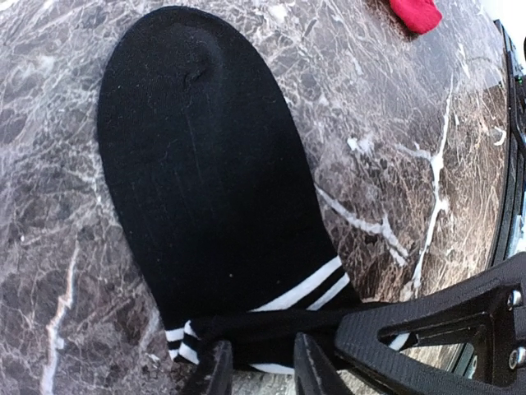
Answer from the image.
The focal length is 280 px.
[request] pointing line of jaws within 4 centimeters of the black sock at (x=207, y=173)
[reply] No
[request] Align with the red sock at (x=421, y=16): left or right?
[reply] Right.
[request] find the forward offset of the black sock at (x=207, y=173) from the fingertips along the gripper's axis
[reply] About 3.2 centimeters along the axis.
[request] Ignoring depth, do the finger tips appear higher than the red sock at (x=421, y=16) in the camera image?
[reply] No.
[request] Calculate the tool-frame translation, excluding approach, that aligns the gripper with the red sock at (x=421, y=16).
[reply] Move 12.3 centimeters right and 15.0 centimeters up.
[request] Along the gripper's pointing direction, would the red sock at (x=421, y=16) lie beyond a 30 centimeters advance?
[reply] No
